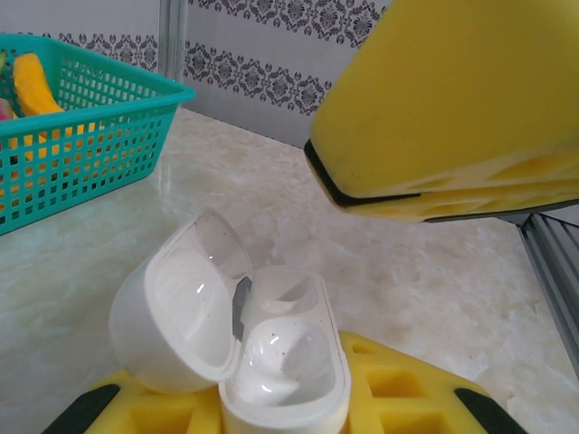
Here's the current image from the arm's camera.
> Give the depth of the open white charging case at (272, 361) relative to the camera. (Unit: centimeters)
Somewhere near 6.3 centimeters.
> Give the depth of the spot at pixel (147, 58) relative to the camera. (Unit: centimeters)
Somewhere near 67.9 centimeters.
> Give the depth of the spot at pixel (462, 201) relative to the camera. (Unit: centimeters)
Somewhere near 6.3 centimeters.
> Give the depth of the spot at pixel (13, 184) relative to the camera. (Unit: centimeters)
Somewhere near 26.6 centimeters.
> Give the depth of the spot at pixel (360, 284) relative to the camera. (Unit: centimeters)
Somewhere near 33.6 centimeters.
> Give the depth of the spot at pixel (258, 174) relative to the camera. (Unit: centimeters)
Somewhere near 49.2 centimeters.
